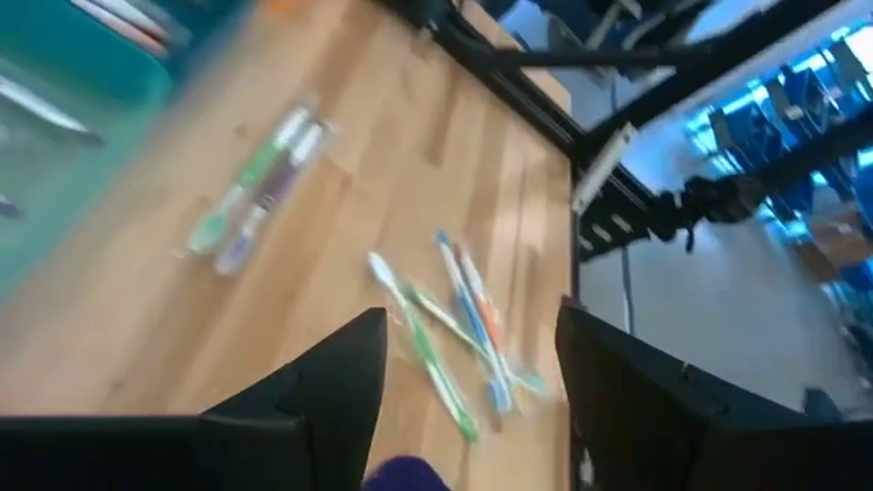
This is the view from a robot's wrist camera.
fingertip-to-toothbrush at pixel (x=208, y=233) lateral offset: 176 mm left
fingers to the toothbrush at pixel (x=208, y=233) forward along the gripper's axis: 202 mm
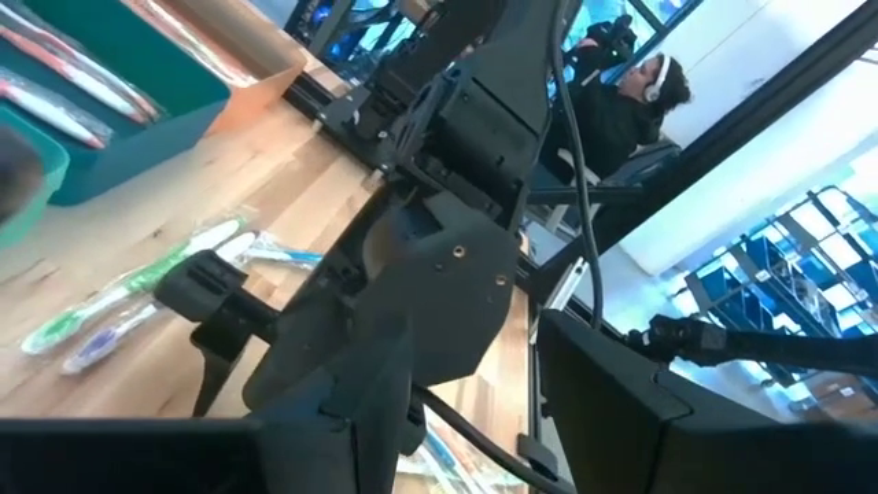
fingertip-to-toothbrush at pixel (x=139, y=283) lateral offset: 231 mm left
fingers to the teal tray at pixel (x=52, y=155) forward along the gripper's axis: 183 mm
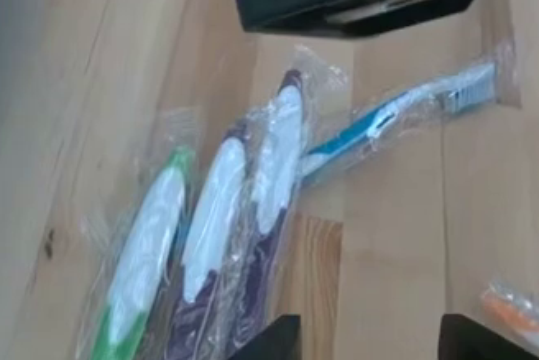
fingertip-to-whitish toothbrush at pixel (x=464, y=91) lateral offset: 53 mm right
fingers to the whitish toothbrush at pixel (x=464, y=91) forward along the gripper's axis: 167 mm
